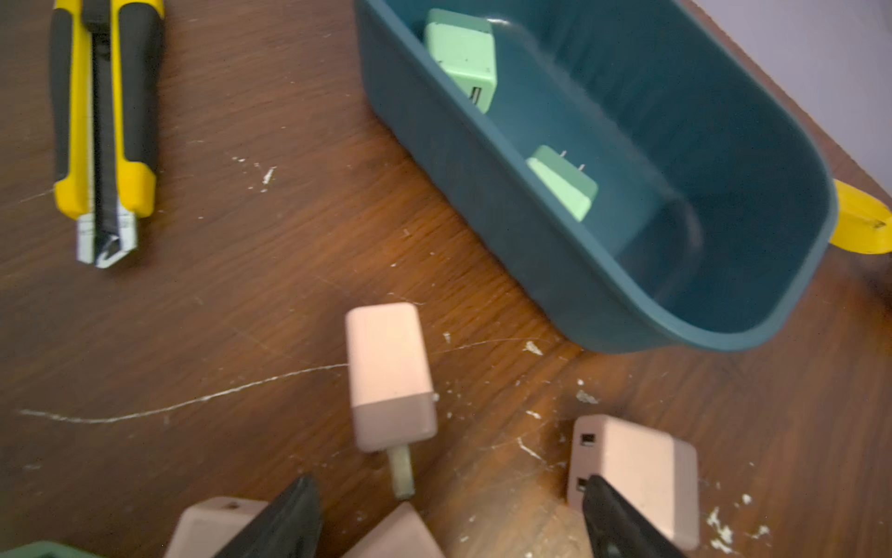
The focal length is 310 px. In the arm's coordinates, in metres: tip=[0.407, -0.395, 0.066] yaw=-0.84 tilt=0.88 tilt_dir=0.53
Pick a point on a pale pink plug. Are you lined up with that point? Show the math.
Pale pink plug: pixel (646, 461)
Going straight down, the gripper lands at: (423, 469)
Offset right in the image: about 0.089 m
Offset up in the image: about 0.002 m
Image right, in the arm's axes = (cos(yaw), sin(yaw)) = (cos(-0.84), sin(-0.84)) = (0.667, -0.745)
Image up, in the arm's axes = (-sin(yaw), cos(yaw)) = (0.745, 0.667)
Move = offset right * image right + offset up * image up = 0.089 * (0.667, -0.745) + 0.002 * (0.745, 0.667) = (0.061, -0.065) m
Target = tip + move = (0.407, -0.395) + (0.061, -0.065) = (0.468, -0.460) m
Distance to move = sqrt(0.061^2 + (-0.065)^2) = 0.089 m
Lined up (within 0.02 m)? 0.089 >= 0.02, so no
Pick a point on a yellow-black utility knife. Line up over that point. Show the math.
Yellow-black utility knife: pixel (107, 36)
Going straight down, the gripper lands at: (423, 469)
Offset right in the image: about -0.155 m
Offset up in the image: about 0.173 m
Image right, in the arm's axes = (cos(yaw), sin(yaw)) = (cos(-0.84), sin(-0.84)) = (0.667, -0.745)
Image up, in the arm's axes = (-sin(yaw), cos(yaw)) = (0.745, 0.667)
Move = offset right * image right + offset up * image up = -0.155 * (0.667, -0.745) + 0.173 * (0.745, 0.667) = (0.025, 0.231) m
Target = tip + move = (0.407, -0.395) + (0.025, 0.231) = (0.432, -0.164) m
Distance to move = sqrt(0.025^2 + 0.231^2) = 0.232 m
Lined up before moving (within 0.02 m)? 0.232 >= 0.02, so no
